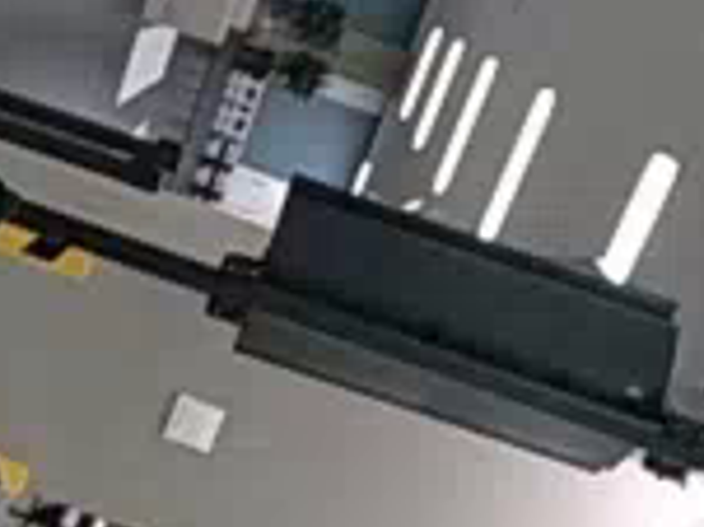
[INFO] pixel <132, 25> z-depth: 5849 millimeters
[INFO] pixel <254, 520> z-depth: 2490 millimeters
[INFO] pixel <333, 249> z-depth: 1684 millimeters
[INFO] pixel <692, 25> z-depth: 4518 millimeters
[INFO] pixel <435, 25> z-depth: 11070 millimeters
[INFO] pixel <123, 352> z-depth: 2383 millimeters
